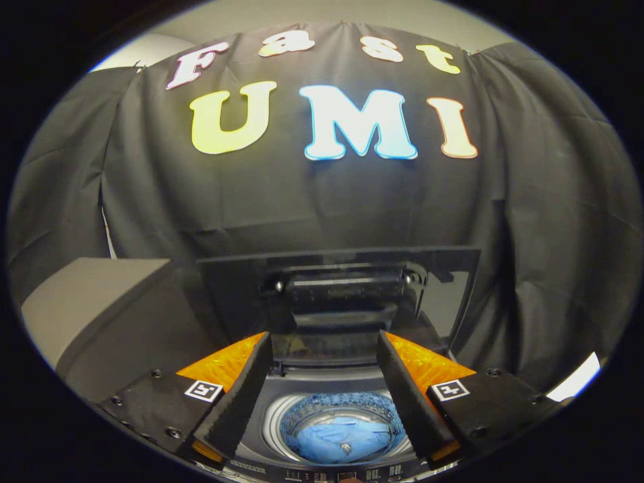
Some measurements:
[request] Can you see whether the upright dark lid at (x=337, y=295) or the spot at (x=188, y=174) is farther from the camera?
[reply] spot at (x=188, y=174)
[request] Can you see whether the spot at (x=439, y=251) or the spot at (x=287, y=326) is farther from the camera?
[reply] spot at (x=287, y=326)
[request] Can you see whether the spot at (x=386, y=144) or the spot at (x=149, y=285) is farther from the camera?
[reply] spot at (x=386, y=144)
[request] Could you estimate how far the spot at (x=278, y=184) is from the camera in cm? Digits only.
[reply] 59.0
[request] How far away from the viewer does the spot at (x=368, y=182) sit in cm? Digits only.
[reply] 59.5
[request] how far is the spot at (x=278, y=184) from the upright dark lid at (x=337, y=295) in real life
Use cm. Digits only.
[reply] 46.1
